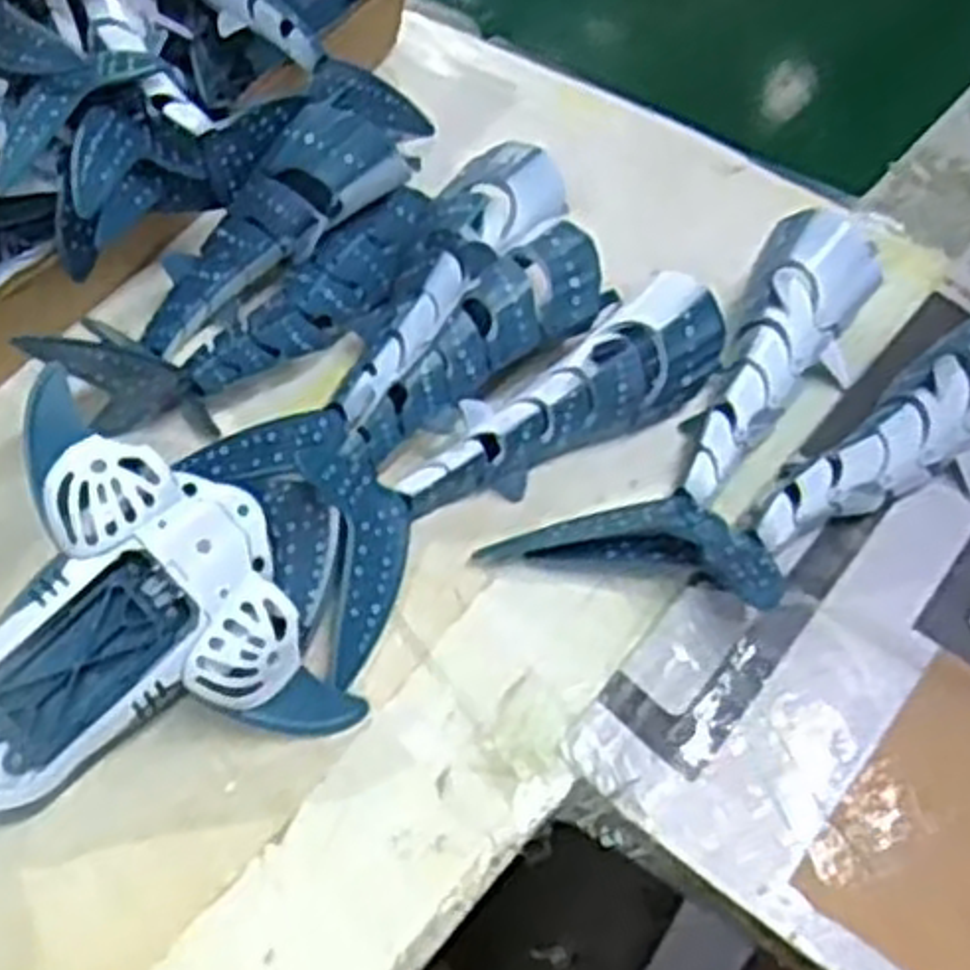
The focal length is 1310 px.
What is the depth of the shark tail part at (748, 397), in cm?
50.5
